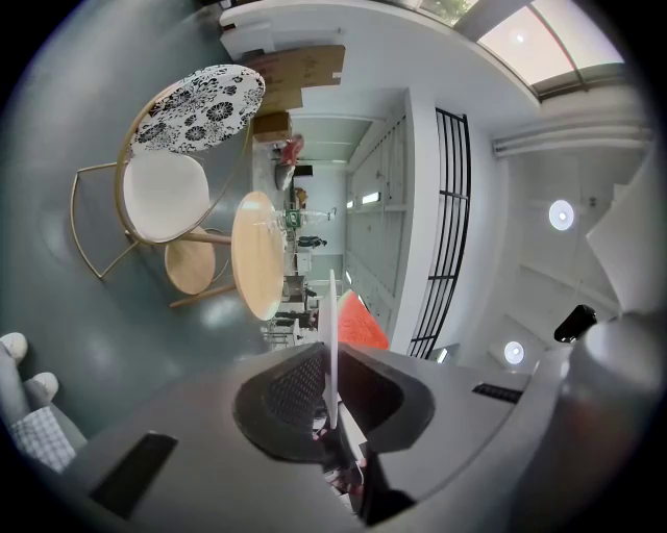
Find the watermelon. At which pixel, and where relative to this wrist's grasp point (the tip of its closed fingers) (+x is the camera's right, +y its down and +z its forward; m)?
(360, 324), offset (0.018, -0.002, 0.023)

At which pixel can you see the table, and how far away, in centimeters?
(257, 255), 57.9 centimeters

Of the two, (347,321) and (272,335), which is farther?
(272,335)

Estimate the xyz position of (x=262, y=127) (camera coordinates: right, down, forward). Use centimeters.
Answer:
(-125.3, -253.2, 217.8)

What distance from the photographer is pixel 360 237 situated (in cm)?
521.5

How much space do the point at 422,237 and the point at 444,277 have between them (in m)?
1.088

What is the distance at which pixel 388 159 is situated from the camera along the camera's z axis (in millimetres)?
3040

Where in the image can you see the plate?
[334,313]

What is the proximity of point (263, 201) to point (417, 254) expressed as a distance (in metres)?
2.283

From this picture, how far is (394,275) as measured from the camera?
308.3cm

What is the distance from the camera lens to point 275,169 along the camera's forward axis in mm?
3901

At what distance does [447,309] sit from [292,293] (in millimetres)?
4123

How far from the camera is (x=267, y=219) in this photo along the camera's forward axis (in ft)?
2.242

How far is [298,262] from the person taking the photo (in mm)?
6157

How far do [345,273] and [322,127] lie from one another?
4.952 meters

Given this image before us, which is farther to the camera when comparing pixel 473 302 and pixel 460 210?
pixel 473 302

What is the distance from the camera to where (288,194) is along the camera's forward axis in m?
5.494

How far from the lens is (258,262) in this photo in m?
0.586

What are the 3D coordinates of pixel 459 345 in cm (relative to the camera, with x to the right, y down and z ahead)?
(343.8, 213.2, 327.2)

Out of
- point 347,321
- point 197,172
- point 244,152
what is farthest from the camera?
point 244,152
